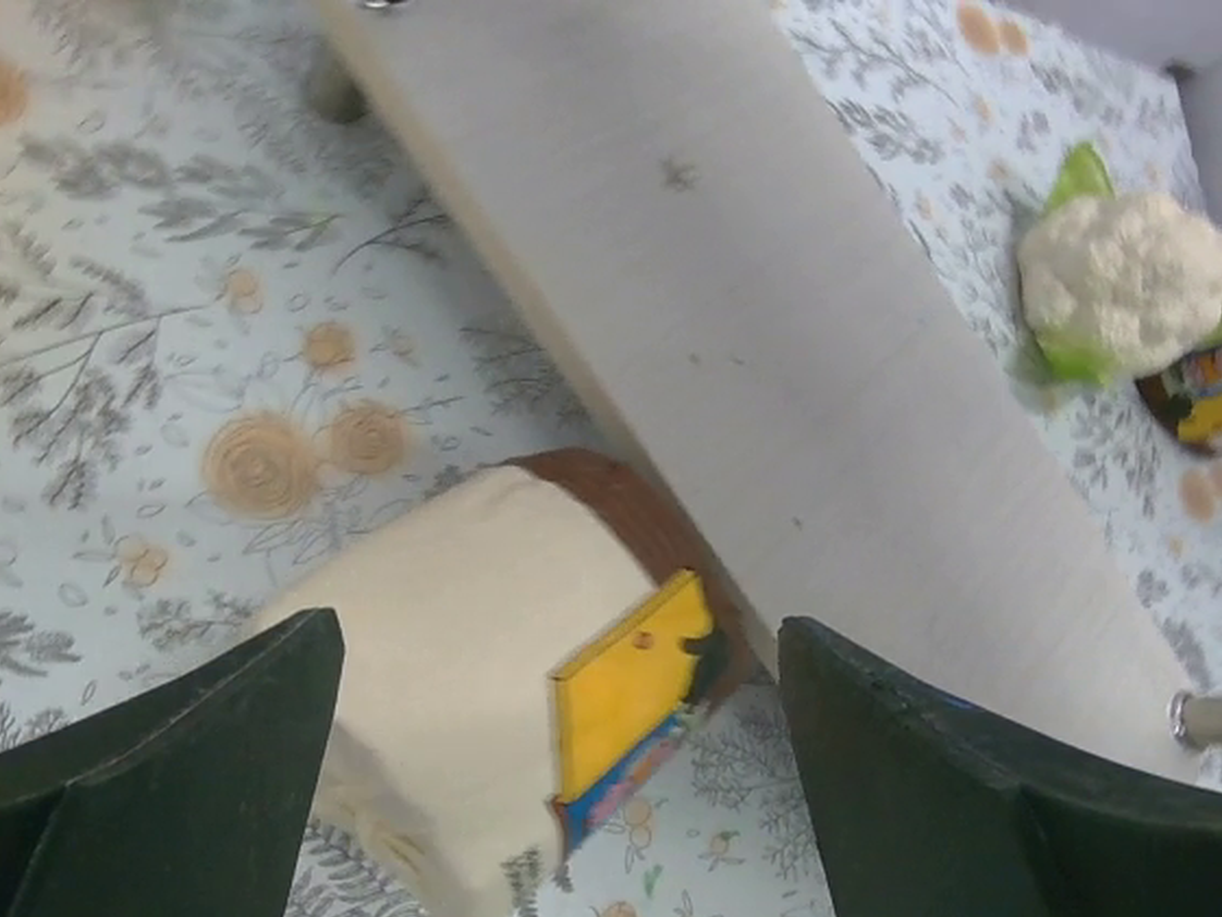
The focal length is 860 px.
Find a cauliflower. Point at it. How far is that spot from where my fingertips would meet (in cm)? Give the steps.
Where the fingertips would meet: pixel (556, 634), depth ≈ 14.9 cm
Cauliflower: pixel (1131, 277), depth ≈ 48.0 cm
Forward = object depth - fingertip depth = 48.0 - 14.9 = 33.1 cm
Right of the fingertips ≈ 32.4 cm
Down from the fingertips ≈ -16.2 cm
Straight-line distance = sqrt(forward^2 + right^2 + down^2) = sqrt(33.1^2 + 32.4^2 + (-16.2)^2) = 49.1 cm
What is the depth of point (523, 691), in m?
0.210
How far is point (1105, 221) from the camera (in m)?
0.496
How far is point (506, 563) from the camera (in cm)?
22.4
